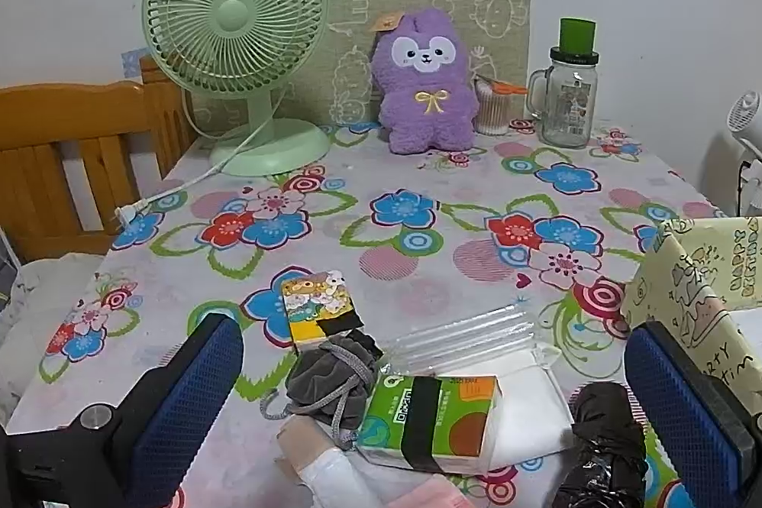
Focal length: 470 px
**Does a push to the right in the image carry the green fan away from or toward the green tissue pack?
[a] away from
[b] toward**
b

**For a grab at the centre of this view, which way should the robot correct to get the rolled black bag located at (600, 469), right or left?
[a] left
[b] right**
b

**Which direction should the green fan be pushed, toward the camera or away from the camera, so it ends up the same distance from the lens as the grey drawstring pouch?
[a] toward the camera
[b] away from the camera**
a

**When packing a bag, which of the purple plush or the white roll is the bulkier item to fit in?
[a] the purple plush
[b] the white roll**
a

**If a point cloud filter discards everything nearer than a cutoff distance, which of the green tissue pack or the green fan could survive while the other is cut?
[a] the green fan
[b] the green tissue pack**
a

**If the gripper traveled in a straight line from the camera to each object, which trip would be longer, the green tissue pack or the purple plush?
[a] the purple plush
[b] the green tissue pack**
a

